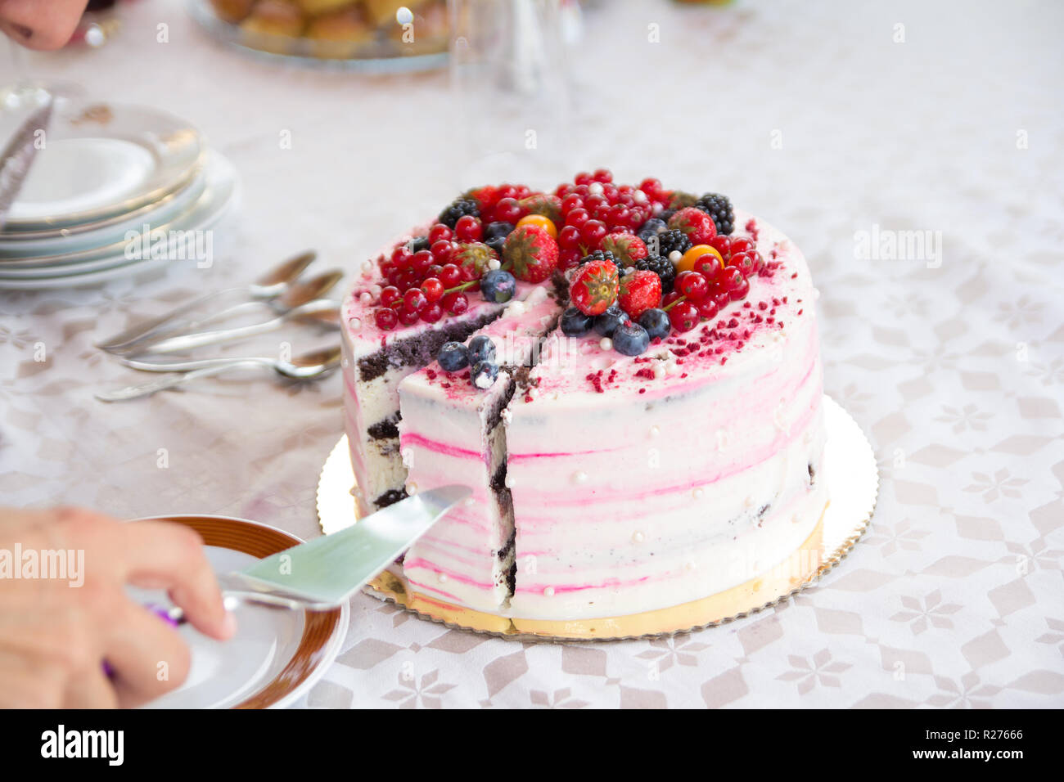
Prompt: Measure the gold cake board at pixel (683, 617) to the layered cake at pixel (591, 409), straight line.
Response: 11.1 cm

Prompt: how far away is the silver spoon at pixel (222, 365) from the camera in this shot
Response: 92.3 cm

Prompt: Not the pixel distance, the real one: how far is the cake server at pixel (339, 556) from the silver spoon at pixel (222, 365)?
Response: 26.0 cm

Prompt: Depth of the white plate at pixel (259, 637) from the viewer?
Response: 70.2 cm

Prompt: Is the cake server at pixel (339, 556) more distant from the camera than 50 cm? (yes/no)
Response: Yes

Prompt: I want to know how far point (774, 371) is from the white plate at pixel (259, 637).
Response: 25.0 cm

